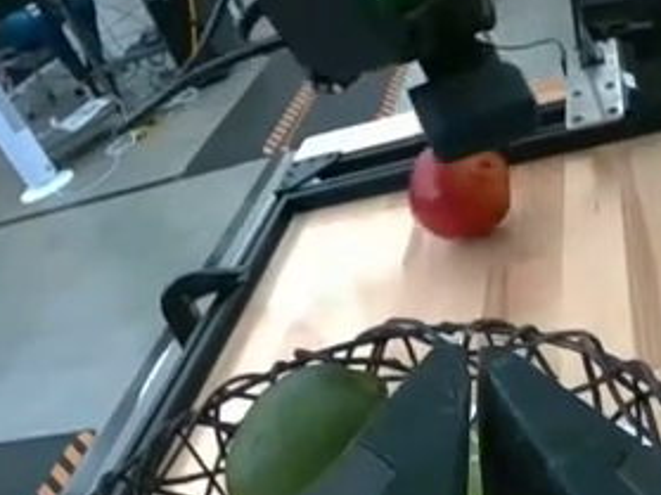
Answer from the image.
what's the real distance the point at (31,351) to the point at (230,178)
a) 1.94 m
b) 1.06 m
b) 1.06 m
How far is the point at (31,351) from where the picture was taken?
a) 4.01 m
b) 5.78 m
c) 1.92 m
d) 2.77 m
d) 2.77 m
Give me the range from the camera to the point at (230,178).
a) 1.32 m
b) 2.09 m
c) 0.83 m
d) 3.33 m
d) 3.33 m
